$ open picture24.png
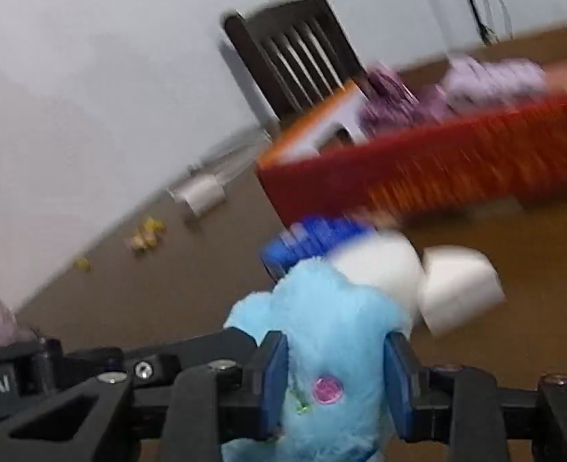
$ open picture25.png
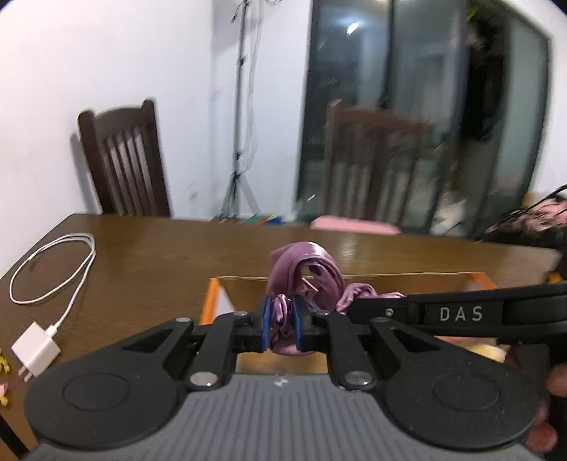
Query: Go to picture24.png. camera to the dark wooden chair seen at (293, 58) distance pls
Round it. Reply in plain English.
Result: 1.11 m or so.
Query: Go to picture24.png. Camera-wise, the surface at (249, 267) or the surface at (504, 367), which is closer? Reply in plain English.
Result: The surface at (504, 367) sits closer.
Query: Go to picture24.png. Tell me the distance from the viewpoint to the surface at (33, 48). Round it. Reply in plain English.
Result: Its depth is about 0.72 m.
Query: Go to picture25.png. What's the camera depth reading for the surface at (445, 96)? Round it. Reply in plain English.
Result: Approximately 1.50 m.
